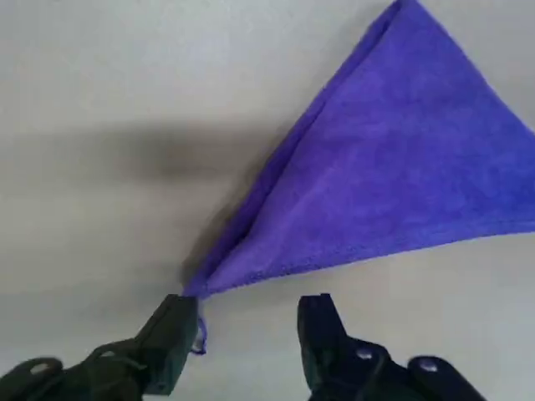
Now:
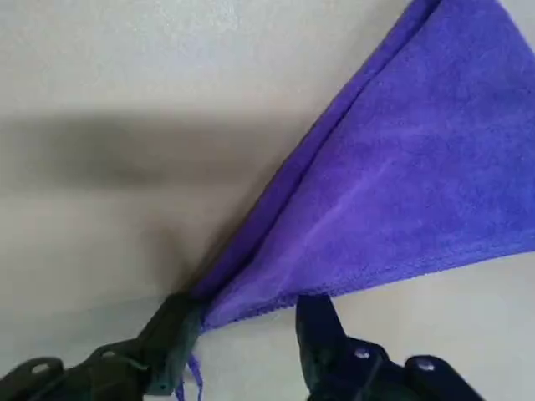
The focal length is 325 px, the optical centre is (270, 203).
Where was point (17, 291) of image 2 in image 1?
[64, 258]
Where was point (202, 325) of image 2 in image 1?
[206, 290]
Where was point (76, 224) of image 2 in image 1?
[107, 206]
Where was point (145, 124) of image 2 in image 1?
[158, 128]
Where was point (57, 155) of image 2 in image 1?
[92, 153]
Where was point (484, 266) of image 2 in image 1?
[458, 248]
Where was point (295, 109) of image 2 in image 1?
[278, 113]
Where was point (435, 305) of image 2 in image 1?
[413, 282]
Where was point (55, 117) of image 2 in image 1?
[91, 123]
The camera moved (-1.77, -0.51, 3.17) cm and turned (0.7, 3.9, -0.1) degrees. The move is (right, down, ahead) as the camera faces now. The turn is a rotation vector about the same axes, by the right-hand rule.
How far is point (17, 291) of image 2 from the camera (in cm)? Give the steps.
Same point in image 1: (64, 258)
Lens distortion: small
Without the rotation = (64, 258) rotated by (-0.7, -3.9, 0.1) degrees = (31, 264)
Disparity in y = 264 - 291 = -27 px
Pixels from centre = 264 - 203 = 61 px
Depth = (focal length · move down - pixels from centre · move ahead) / disparity = (325 · (-0.51) - 61 · 3.17) / (-27) = (-165.75 - 193.37) / (-27) = -359.12 / (-27) = 13.3 cm
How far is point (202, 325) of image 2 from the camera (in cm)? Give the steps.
Same point in image 1: (206, 290)
Lens distortion: small
Without the rotation = (206, 290) rotated by (-0.7, -3.9, 0.1) degrees = (182, 296)
Disparity in y = 296 - 325 = -29 px
Pixels from centre = 296 - 203 = 93 px
Depth = (focal length · move down - pixels from centre · move ahead) / disparity = (325 · (-0.51) - 93 · 3.17) / (-29) = (-165.75 - 294.81) / (-29) = -460.56 / (-29) = 15.9 cm
